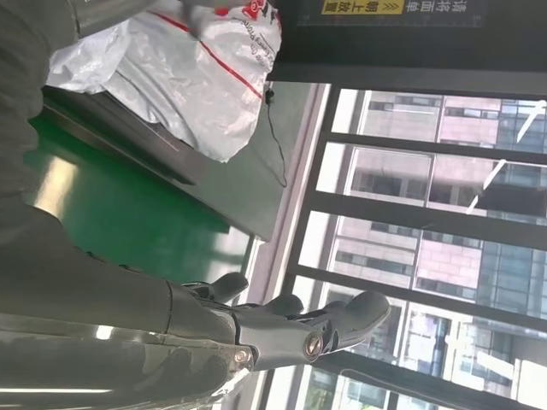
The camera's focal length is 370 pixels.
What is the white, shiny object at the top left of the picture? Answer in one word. Bag
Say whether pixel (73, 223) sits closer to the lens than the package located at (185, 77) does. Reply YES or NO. NO.
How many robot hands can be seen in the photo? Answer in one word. One
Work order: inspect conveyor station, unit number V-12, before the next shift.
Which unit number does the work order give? The work order gives unit number V-12.
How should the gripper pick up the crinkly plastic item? Grip gently, avoiding tears.
